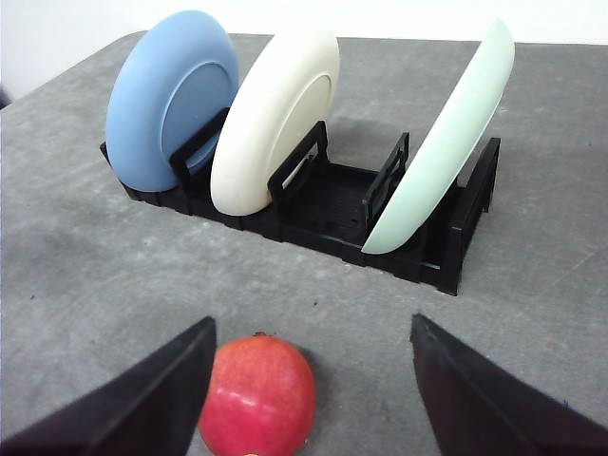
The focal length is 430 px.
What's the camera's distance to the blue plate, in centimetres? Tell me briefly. From where the picture was taken, the blue plate is about 39.4 cm away.
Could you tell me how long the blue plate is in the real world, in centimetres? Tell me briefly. In real life, the blue plate is about 17.7 cm long.
